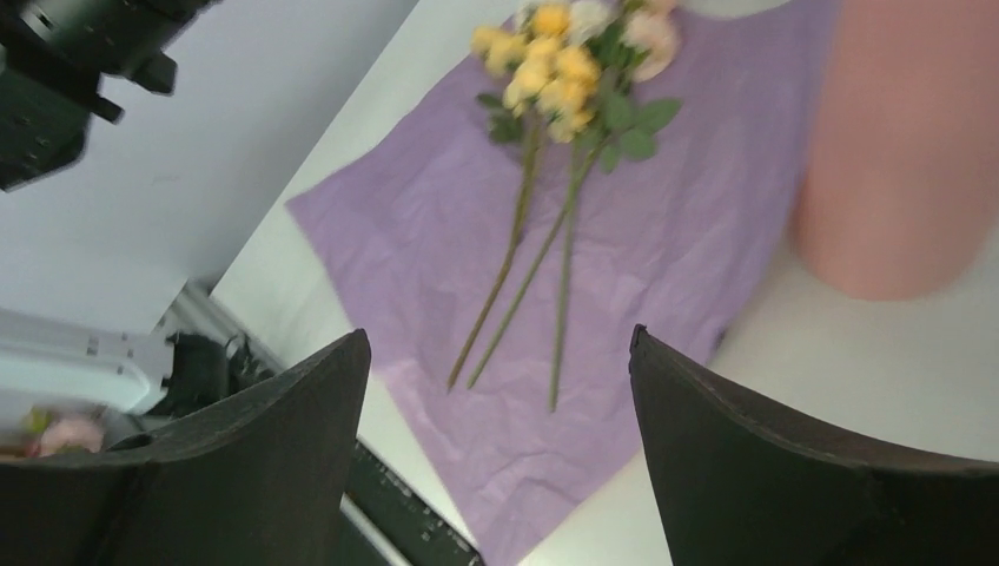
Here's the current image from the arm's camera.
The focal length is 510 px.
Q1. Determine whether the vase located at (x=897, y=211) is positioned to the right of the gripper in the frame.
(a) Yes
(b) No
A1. (a) Yes

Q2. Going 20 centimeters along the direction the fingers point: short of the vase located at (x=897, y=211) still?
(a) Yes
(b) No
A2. (b) No

